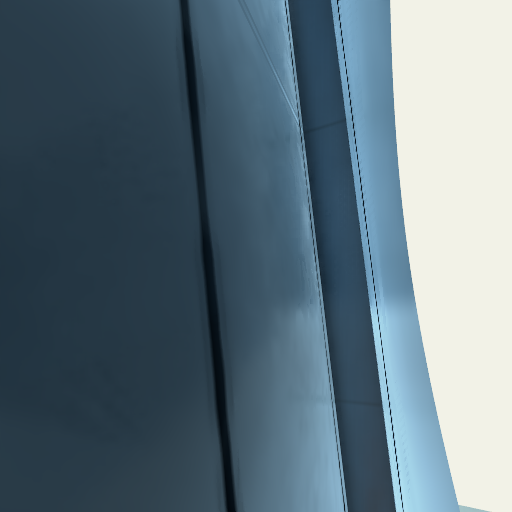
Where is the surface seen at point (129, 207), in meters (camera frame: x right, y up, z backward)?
(-0.041, 0.016, -0.082)

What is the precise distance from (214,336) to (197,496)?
5.8cm

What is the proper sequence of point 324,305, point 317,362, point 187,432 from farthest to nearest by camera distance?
point 324,305, point 317,362, point 187,432

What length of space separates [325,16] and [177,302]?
0.551 meters

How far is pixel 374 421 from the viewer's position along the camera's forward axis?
1.271 ft

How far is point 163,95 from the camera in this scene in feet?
0.341

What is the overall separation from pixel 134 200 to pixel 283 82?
33.1cm

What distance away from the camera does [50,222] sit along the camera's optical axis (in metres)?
0.060

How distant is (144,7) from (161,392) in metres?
0.145

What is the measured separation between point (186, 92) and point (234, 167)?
0.049 m

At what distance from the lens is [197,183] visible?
119mm

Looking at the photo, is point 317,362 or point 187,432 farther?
point 317,362

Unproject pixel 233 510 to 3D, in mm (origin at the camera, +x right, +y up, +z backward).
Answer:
(-10, -116, -115)

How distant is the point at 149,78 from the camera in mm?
97

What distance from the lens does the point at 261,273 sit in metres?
0.180

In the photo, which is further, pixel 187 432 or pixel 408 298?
pixel 187 432

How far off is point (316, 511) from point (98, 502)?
26.9 cm

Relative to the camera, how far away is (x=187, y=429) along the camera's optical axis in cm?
9.4

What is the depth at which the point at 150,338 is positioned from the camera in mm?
83

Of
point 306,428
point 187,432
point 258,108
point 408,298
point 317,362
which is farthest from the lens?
point 317,362

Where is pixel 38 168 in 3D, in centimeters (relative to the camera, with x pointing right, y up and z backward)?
(-5.1, 2.1, -5.9)

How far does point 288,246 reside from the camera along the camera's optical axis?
0.257m

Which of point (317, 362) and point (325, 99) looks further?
point (325, 99)
